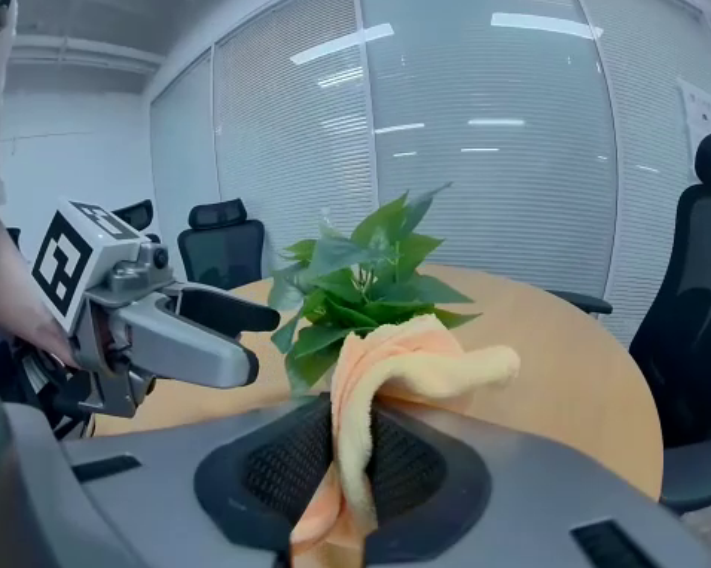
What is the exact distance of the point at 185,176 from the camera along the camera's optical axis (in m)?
1.441

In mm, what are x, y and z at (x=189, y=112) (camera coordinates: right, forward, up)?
(-1294, 1253, 1361)

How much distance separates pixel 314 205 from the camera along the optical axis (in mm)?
1124

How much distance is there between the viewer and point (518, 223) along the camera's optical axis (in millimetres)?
819

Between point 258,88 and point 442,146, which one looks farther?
point 258,88

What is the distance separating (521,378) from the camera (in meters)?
0.257

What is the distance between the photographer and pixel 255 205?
4.146ft

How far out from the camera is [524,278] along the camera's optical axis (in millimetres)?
868

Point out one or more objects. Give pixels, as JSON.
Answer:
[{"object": "cloth", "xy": [372, 379]}]

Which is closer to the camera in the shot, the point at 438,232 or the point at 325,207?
the point at 438,232

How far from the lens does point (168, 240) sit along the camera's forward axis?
1760 mm

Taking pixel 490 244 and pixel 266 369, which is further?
pixel 490 244

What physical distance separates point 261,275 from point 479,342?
122.2 centimetres

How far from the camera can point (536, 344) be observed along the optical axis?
0.319 metres

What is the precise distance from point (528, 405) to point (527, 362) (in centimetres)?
9.1

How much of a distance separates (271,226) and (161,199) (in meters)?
1.485

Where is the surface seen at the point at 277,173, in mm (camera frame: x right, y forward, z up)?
(-435, 1145, 624)

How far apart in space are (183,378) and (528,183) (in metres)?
1.140
